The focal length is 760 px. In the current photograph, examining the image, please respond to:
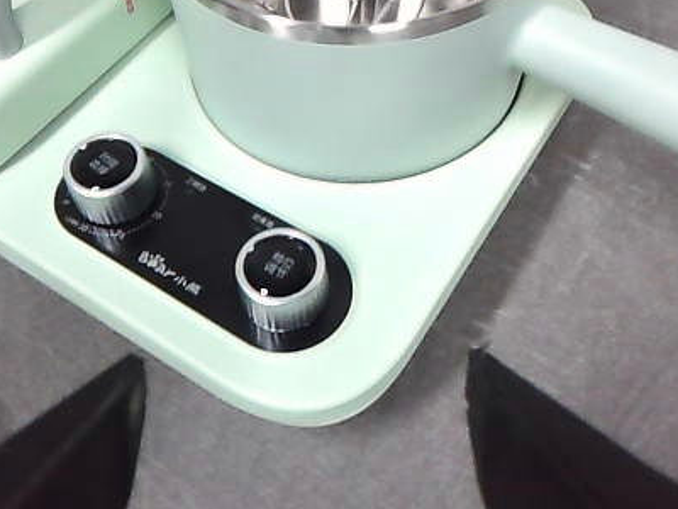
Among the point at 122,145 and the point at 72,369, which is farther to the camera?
the point at 72,369

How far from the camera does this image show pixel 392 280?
29.4 cm

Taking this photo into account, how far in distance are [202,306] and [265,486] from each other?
78 millimetres

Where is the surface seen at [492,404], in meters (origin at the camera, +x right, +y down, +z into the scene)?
(0.021, 0.020, 0.108)

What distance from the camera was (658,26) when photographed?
0.438 meters

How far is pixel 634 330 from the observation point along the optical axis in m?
0.343

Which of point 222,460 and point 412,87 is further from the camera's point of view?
point 222,460

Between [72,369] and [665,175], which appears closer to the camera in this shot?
[72,369]

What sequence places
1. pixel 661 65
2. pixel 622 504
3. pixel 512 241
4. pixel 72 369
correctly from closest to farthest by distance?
pixel 622 504, pixel 661 65, pixel 72 369, pixel 512 241

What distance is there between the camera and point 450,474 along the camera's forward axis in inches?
12.29

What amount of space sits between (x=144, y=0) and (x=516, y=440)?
30.5 centimetres

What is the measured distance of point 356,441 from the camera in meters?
0.318

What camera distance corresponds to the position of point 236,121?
311 millimetres

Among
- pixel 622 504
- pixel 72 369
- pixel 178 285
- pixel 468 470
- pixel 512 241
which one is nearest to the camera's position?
pixel 622 504

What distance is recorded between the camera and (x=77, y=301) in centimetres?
30.3

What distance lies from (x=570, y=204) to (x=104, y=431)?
31.3 cm

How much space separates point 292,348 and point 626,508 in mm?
202

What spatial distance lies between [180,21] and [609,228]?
219mm

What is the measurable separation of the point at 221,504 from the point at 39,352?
0.108m

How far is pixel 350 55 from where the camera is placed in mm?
253

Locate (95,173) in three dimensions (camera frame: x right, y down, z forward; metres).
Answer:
(-0.096, -0.032, 0.295)

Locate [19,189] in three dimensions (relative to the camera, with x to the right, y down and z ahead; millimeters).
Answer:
(-134, -27, 315)

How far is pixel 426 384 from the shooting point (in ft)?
1.085
